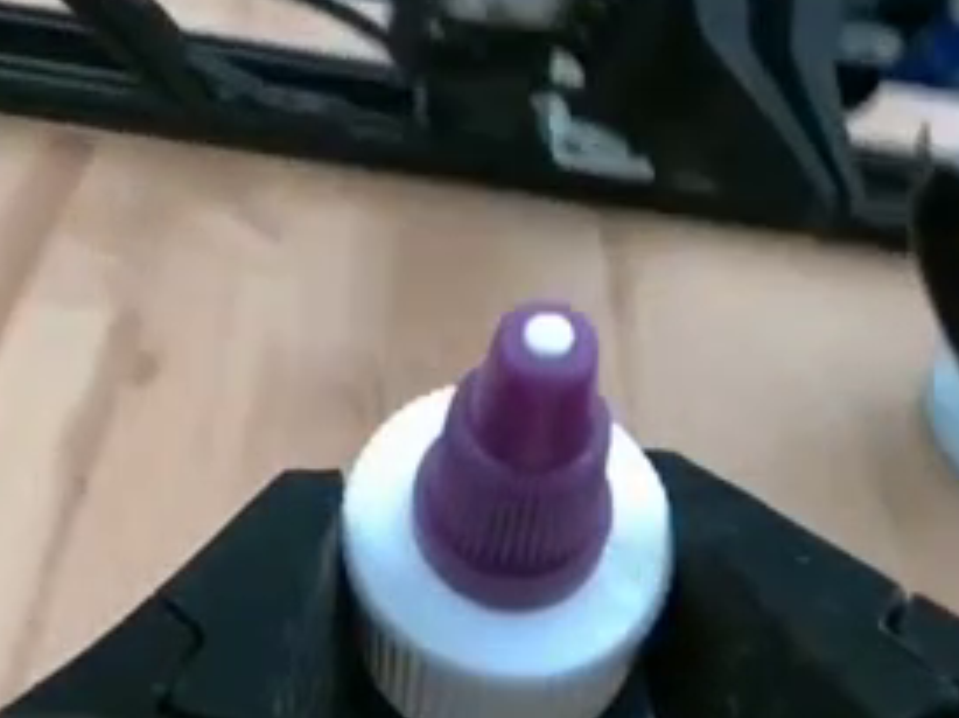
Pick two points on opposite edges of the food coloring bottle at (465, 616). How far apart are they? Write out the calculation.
Physical size ≈ 2.3 cm
Opposite edges: (355, 611), (649, 626)
Size in the image = √((649 - 355)² + (626 - 611)²) = 294 px
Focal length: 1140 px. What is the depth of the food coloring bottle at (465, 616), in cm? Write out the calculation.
Depth = focal length × physical size / size in the image = 1140 × 2.3 / 294 = 8.9 cm
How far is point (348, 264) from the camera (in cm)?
47.6
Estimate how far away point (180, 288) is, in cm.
44.9
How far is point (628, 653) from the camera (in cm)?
9.1
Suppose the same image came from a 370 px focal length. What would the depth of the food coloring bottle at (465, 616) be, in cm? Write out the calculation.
Depth = focal length × physical size / size in the image = 370 × 2.3 / 294 = 2.9 cm
